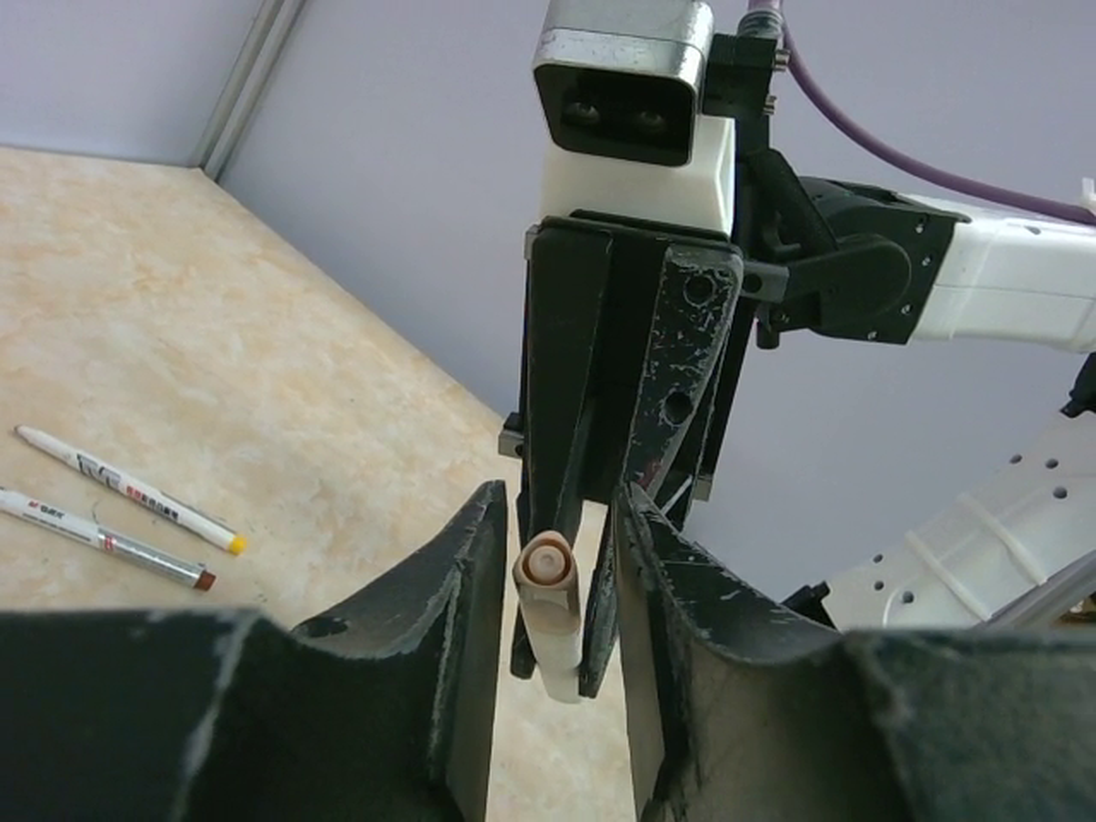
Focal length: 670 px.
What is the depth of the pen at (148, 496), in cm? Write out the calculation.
Physical size ≈ 13.0 cm
Edges: (18, 426), (244, 548)
Apparent size = √((244 - 18)² + (548 - 426)²) = 257 px
Distance from the camera = focal length × physical size / apparent size = 670 × 13.0 / 257 = 33.9 cm
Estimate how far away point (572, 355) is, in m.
0.19
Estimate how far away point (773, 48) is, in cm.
16.3
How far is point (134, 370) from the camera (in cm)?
43.8
